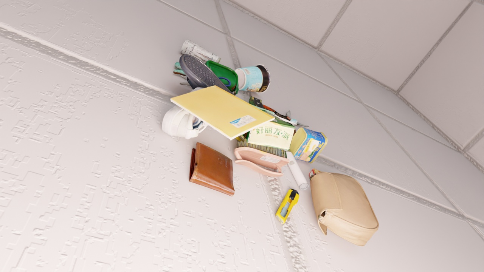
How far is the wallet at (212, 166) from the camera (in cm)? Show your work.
Endpoints: (196, 142), (233, 195)
Physical span ≈ 14.1 cm
Span in the image = sqrt((233 - 196)^2 + (195 - 142)^2) = 65 px
Focal length ≈ 350 px
Depth = focal length * physical span / span in the image = 350 * 14.1 / 65 = 75.9 cm
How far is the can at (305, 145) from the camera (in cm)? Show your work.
Endpoints: (292, 137), (325, 147)
Physical span ≈ 10.3 cm
Span in the image = sqrt((325 - 292)^2 + (147 - 137)^2) = 34 px
Depth = focal length * physical span / span in the image = 350 * 10.3 / 34 = 106.0 cm
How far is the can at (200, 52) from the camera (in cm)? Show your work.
Endpoints: (182, 45), (218, 63)
Physical span ≈ 15.1 cm
Span in the image = sqrt((218 - 182)^2 + (63 - 45)^2) = 40 px
Depth = focal length * physical span / span in the image = 350 * 15.1 / 40 = 132.1 cm
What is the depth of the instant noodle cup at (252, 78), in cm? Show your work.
Endpoints: (237, 78), (270, 78)
Physical span ≈ 12.2 cm
Span in the image = 270 - 237 = 33 px
Depth = focal length * physical span / span in the image = 350 * 12.2 / 33 = 129.4 cm
